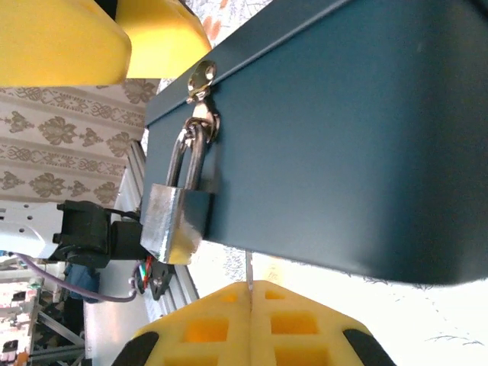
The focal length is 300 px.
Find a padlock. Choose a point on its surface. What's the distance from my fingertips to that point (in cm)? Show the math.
Where the fingertips would meet: at (250, 296), depth ≈ 9.3 cm
Padlock: at (177, 211), depth ≈ 10.0 cm
Forward = object depth − fingertip depth = 10.0 − 9.3 = 0.7 cm
Right of the fingertips ≈ -2.4 cm
Down from the fingertips ≈ -2.6 cm
Total distance = √(forward² + right² + down²) = √(0.7² + (-2.4)² + (-2.6)²) = 3.6 cm
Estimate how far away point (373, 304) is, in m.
0.183
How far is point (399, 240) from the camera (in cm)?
5.5
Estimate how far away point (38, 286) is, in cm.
120.5
